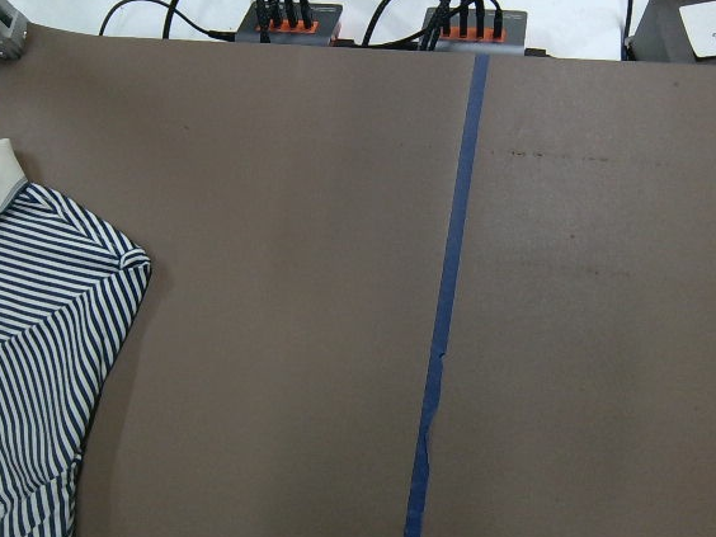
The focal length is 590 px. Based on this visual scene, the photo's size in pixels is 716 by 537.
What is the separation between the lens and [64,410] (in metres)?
0.396

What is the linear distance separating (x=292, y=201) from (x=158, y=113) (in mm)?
137

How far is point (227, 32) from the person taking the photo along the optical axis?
591 millimetres

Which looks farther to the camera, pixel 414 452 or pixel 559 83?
pixel 559 83

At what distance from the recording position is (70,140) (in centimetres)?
47.3

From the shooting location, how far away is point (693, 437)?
34.0 cm

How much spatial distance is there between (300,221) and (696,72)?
29.6 cm

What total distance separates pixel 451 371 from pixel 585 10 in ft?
1.249

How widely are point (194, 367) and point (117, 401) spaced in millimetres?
59

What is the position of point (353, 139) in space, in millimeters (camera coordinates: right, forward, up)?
(-3, 432, 95)

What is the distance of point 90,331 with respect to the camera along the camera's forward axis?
413 millimetres

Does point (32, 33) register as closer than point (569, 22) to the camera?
Yes

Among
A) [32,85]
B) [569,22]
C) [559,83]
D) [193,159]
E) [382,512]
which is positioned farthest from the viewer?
[569,22]

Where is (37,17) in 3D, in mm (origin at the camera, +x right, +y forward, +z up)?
(-346, 646, 272)

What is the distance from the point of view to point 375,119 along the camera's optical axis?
0.434 m

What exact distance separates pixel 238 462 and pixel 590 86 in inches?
13.90

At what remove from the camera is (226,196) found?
43.6cm

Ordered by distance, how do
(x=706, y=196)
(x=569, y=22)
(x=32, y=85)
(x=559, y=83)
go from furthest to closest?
(x=569, y=22), (x=32, y=85), (x=559, y=83), (x=706, y=196)

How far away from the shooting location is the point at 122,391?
40.9 cm

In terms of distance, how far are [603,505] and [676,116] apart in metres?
0.262

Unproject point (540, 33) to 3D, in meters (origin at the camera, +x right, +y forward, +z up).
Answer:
(0.169, 0.544, 0.218)

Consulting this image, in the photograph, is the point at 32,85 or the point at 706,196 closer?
the point at 706,196

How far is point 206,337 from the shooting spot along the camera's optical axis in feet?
1.341
